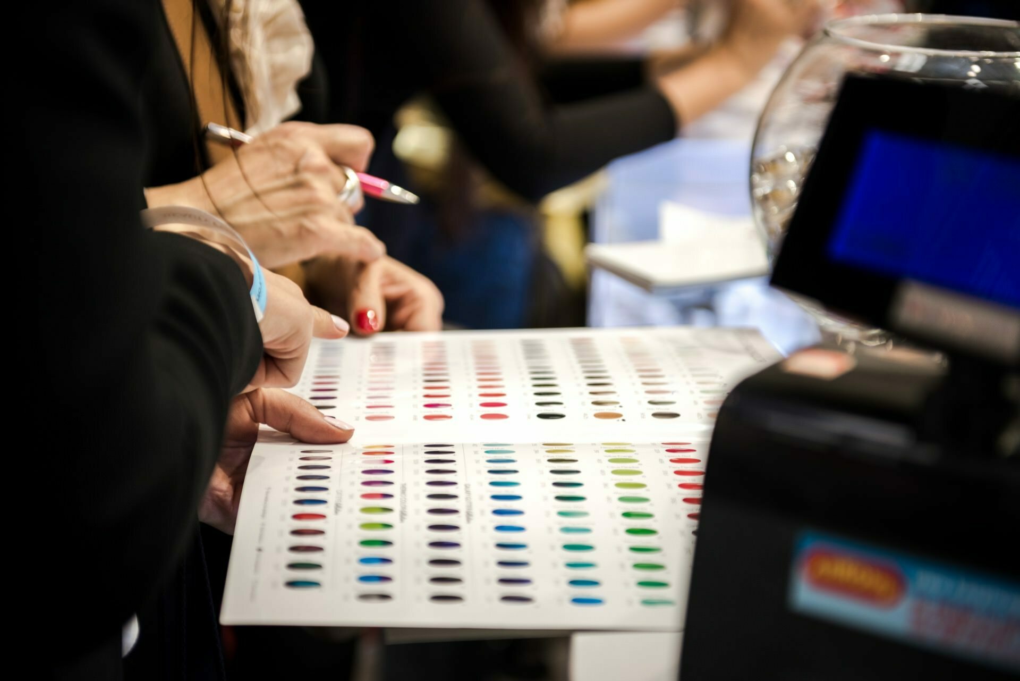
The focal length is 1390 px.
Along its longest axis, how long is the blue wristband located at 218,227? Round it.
around 0.07 m
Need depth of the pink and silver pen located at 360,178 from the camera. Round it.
The camera is 0.96 m from the pink and silver pen located at 360,178.
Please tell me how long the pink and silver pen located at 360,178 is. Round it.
I'd guess 0.15 m.
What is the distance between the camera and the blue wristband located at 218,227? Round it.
Estimated at 0.73 m.
